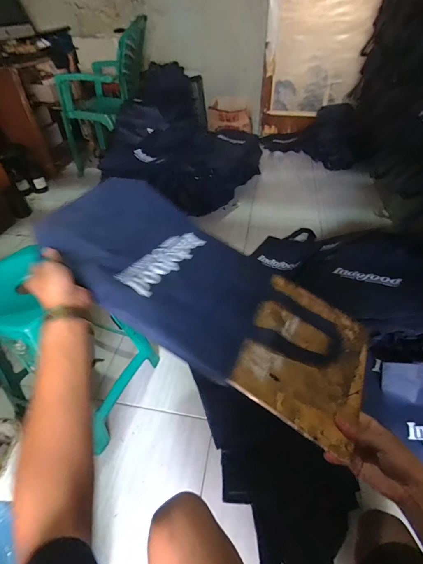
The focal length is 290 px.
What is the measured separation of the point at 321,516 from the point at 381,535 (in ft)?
0.378

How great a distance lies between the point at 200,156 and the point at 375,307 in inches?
50.80

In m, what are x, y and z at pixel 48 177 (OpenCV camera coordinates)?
(-1.249, -0.802, 2.255)

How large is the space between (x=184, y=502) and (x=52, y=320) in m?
0.380

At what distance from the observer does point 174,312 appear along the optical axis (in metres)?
0.455

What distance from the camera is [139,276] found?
1.587 feet

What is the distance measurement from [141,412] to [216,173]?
140.6 centimetres

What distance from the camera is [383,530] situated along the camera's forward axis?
0.608 metres

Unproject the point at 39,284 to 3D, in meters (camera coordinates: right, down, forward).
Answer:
(-0.233, 0.004, 0.399)

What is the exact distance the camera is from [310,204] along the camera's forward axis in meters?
1.756

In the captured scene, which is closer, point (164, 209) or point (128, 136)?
point (164, 209)

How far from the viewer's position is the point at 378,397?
0.824 metres

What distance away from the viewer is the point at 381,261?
4.274 ft

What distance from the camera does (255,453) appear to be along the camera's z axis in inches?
29.67

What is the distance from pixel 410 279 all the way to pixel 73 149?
223.9 cm

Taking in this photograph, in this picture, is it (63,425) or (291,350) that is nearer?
(63,425)

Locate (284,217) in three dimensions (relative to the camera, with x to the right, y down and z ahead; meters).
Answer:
(0.447, -0.399, 1.811)

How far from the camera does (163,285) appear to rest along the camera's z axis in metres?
0.490

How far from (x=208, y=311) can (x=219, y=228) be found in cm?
121.7

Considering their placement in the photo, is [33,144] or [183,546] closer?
[183,546]

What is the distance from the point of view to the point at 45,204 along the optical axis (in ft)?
6.434

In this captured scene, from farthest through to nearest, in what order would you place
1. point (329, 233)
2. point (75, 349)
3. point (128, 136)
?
point (128, 136) > point (329, 233) > point (75, 349)

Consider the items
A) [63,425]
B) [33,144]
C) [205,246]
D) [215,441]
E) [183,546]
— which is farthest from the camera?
[33,144]
